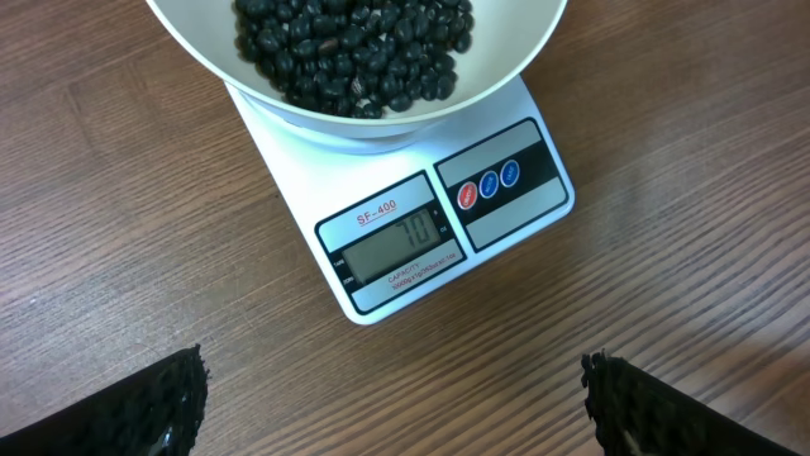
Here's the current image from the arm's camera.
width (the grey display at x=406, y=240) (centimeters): 1.9
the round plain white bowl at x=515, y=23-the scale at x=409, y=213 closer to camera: round plain white bowl
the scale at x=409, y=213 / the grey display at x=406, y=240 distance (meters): 0.015
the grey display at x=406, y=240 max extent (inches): 2.0
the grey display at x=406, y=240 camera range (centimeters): 22.5
